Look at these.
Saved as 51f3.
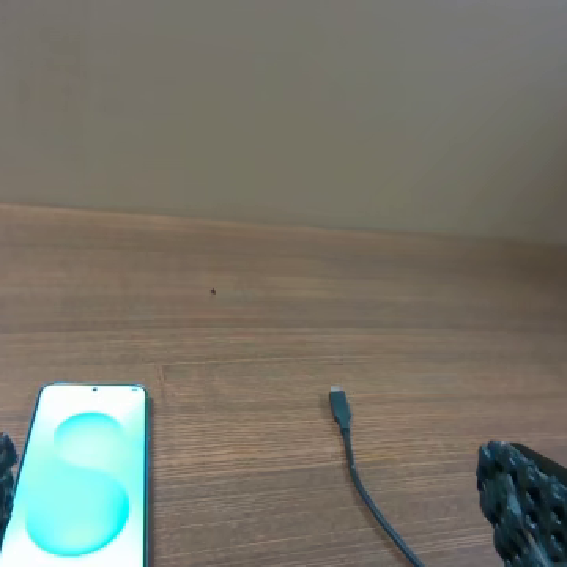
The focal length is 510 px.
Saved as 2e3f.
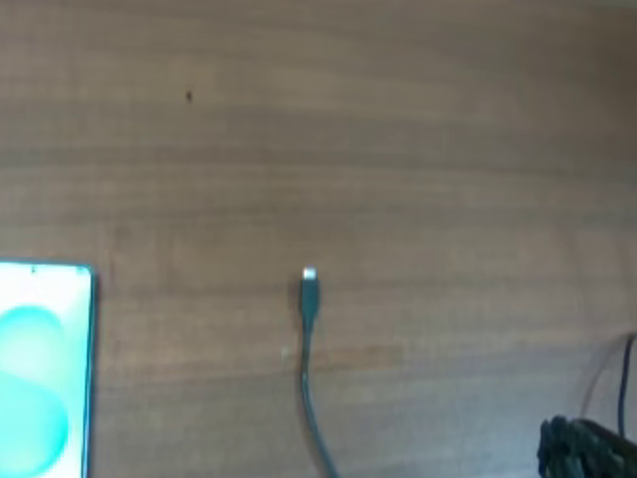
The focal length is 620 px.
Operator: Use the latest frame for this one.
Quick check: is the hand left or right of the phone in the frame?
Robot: right
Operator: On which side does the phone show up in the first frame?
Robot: left
